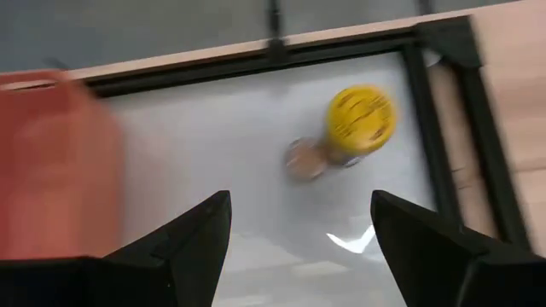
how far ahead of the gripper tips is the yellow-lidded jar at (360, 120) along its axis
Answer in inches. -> 3.8 in.
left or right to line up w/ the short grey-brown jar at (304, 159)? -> Right.
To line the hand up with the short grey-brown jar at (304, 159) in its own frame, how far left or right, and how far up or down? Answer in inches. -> 0.5 in right, 1.5 in down.
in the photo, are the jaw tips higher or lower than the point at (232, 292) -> Higher.
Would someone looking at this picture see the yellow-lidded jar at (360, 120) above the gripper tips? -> Yes.
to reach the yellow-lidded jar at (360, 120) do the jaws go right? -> Yes.
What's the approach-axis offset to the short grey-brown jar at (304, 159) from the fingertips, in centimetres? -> 13.8 cm.
